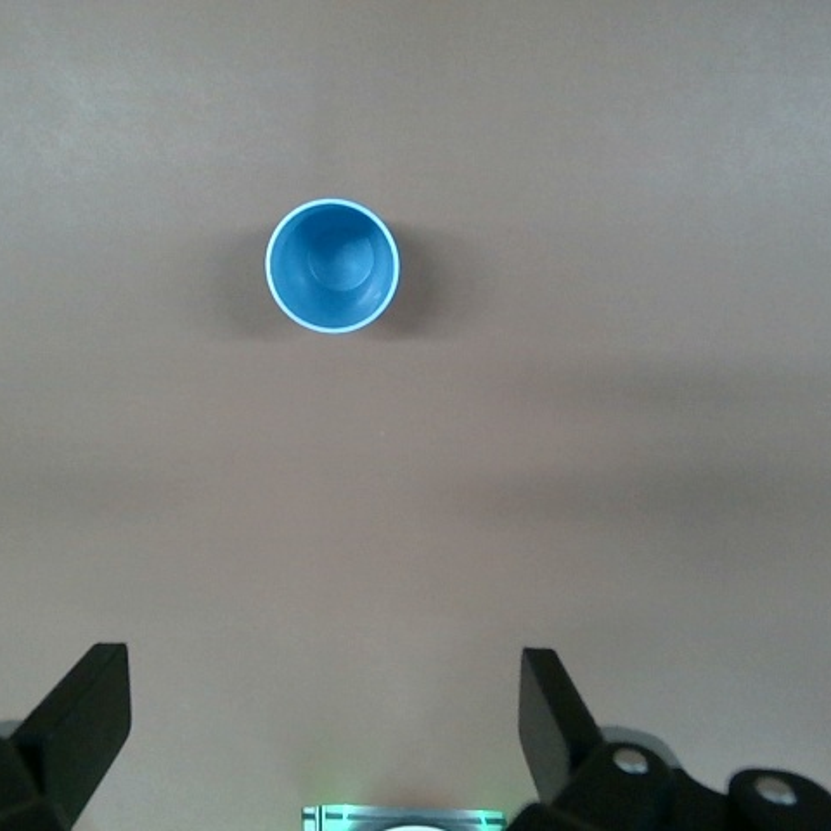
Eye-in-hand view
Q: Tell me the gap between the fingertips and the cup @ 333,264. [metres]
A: The gap between the jaw tips and the cup @ 333,264 is about 0.372 m.
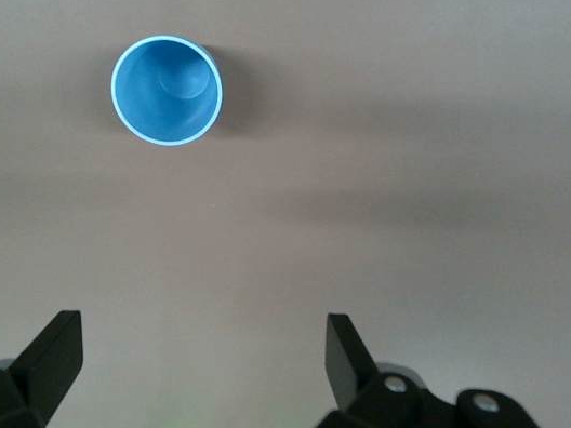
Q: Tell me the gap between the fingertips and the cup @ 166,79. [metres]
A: The gap between the jaw tips and the cup @ 166,79 is about 0.278 m.
